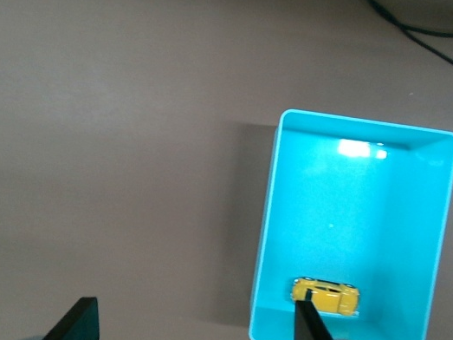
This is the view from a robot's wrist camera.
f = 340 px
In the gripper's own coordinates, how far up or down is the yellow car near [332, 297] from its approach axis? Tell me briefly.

Move 15.6 cm down.

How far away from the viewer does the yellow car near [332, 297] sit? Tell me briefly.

Roughly 52.2 cm from the viewpoint.

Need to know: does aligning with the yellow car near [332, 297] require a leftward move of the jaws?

no

